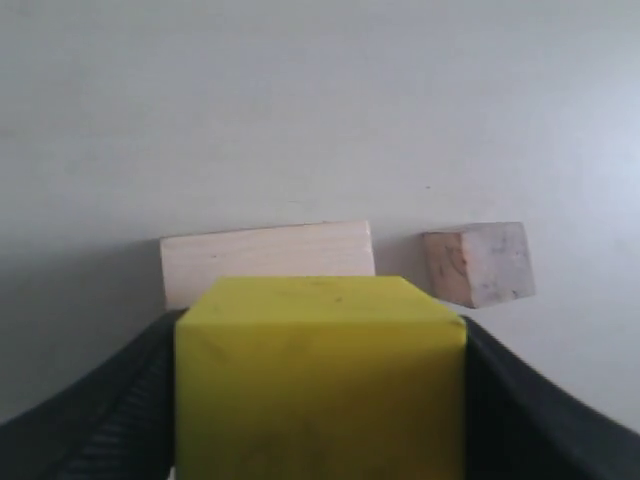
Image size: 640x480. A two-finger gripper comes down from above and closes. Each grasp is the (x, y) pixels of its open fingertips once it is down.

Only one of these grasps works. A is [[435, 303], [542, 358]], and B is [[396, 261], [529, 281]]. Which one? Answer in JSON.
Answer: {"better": "B", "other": "finger_hits_object"}

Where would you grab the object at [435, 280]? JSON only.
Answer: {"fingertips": [[405, 207], [457, 334]]}

